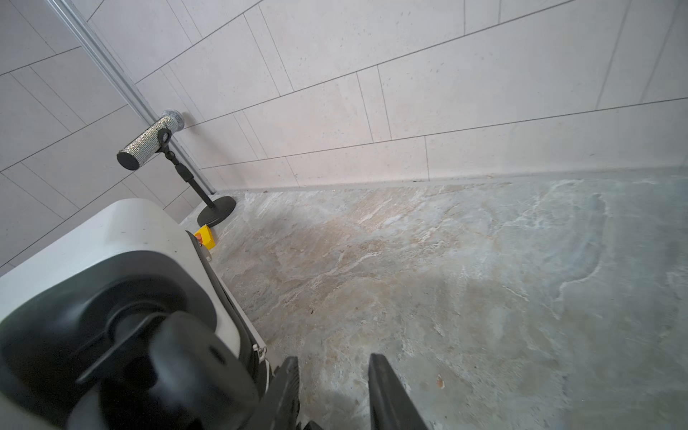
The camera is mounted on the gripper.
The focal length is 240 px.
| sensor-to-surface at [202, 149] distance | 71.2 centimeters. |
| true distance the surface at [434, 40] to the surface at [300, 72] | 22.5 centimeters. |
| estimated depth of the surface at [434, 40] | 32.6 centimeters. |
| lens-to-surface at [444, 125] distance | 39.4 centimeters. |
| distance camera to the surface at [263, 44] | 42.6 centimeters. |
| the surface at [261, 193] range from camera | 67.4 centimeters. |
